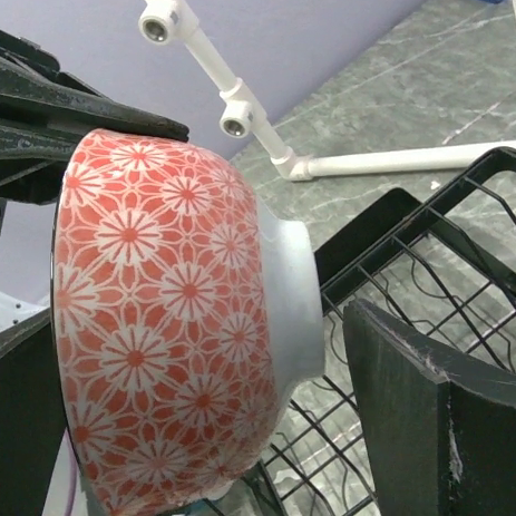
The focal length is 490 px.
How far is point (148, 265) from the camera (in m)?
0.104
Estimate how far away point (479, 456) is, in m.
0.063
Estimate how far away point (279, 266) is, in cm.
11.8
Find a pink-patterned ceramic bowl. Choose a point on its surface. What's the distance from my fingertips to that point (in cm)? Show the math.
Where the fingertips would meet: at (216, 307), depth: about 14.9 cm
Pink-patterned ceramic bowl: at (188, 303), depth: about 10.4 cm
Forward = object depth - fingertip depth = 10.4 - 14.9 = -4.5 cm
Right of the fingertips: about -0.4 cm
Down from the fingertips: about -0.6 cm
Total distance = sqrt(forward^2 + right^2 + down^2) = sqrt((-4.5)^2 + (-0.4)^2 + (-0.6)^2) = 4.6 cm
